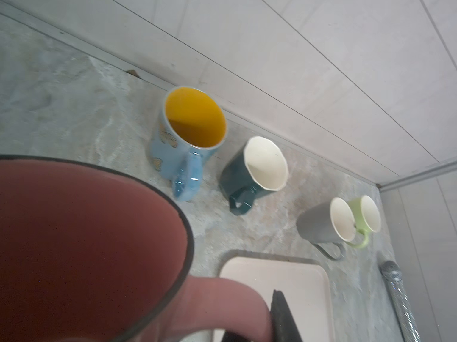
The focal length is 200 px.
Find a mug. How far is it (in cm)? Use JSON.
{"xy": [188, 151], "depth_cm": 24.3}
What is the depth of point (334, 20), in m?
0.31
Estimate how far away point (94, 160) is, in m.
0.27
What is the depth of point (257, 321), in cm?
6.9
